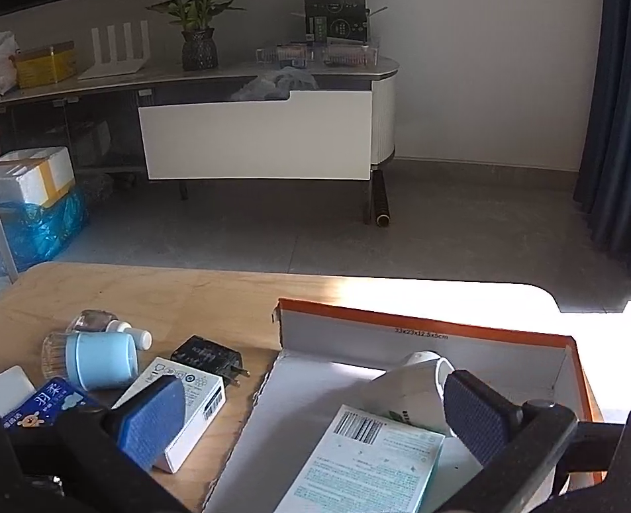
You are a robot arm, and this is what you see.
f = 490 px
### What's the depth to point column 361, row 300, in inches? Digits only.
18.0

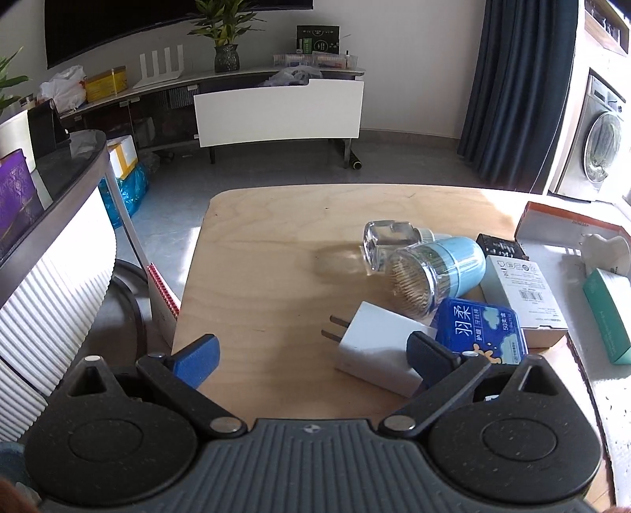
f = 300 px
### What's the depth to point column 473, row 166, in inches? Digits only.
51.8

